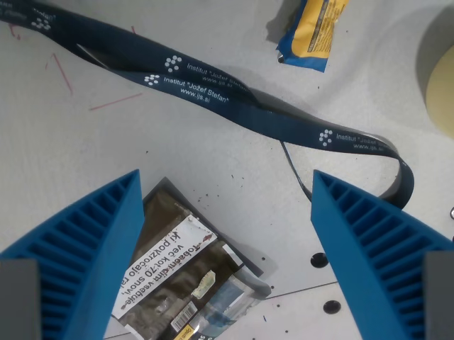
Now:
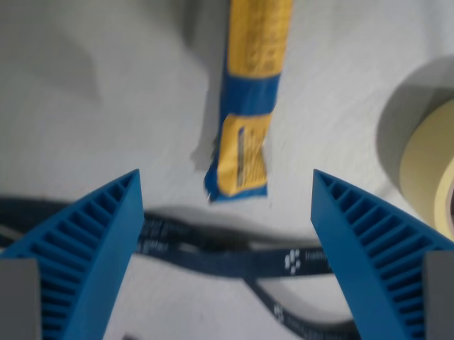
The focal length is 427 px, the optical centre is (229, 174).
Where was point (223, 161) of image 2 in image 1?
[302, 25]
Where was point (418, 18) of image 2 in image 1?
out of view
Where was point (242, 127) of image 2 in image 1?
out of view
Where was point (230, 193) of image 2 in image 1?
[301, 55]
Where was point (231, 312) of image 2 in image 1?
[258, 178]
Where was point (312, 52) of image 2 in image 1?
out of view
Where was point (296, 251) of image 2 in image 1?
[329, 131]
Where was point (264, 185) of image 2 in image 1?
[325, 60]
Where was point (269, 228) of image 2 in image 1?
[311, 108]
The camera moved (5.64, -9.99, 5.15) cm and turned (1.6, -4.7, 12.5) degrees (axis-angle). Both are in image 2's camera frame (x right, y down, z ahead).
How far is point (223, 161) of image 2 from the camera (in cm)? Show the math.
Match in image 1: (302, 25)
Lens distortion: small
With the camera's turn undone = (302, 25) rotated by (-1.6, 4.7, -12.5) degrees = (304, 20)
Disparity in y = 20 - 161 = -141 px
Pixels from centre = 20 - 174 = -154 px
Depth = (focal length * move down - pixels from centre * move ahead) / disparity = (427 * (-9.99) - (-154) * 5.15) / (-141) = (-4265.73 - (-793.1)) / (-141) = -3472.63 / (-141) = 24.6 cm
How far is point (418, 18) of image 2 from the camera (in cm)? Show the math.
Match in image 1: out of view, so can't triangulate
Depth by eye: about 25.0 cm
